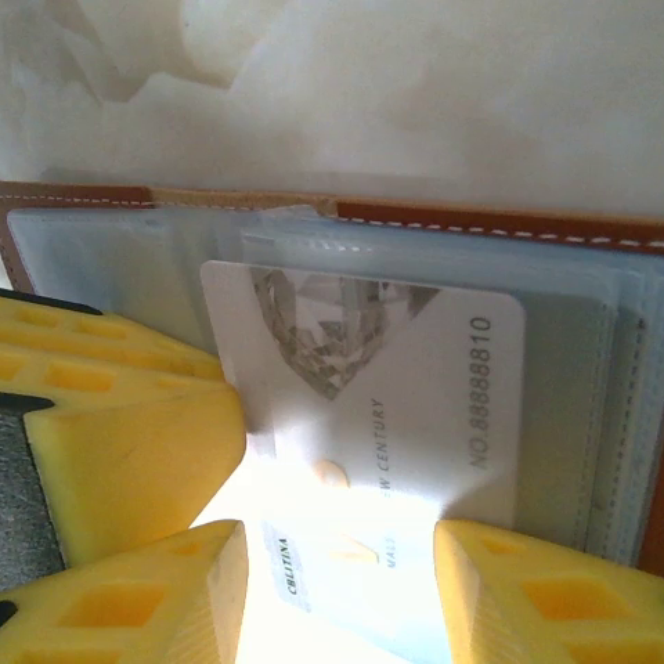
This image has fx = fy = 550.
Sideways and up-down adjustment to point the claw at the white credit card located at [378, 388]? Give it in meters. -> right: 0.005 m / up: 0.029 m
